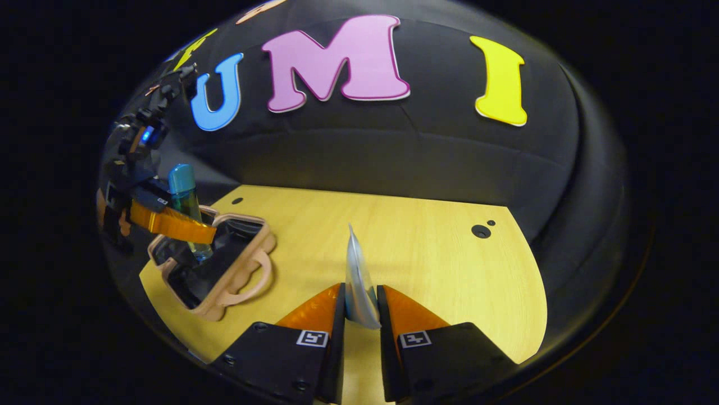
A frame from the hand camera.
> Quick sanity check: point 412,263 more than 8 inches out from the camera? Reply YES or NO.
YES.
> What's the z-distance of point 454,102 from the camera? (in inches) Digits only.
11.2
> Camera-wise, point 470,207 or point 323,183, which is closer?
point 470,207
> Q: distance between point 454,102 and point 412,263? (in inches) Digits only.
15.8
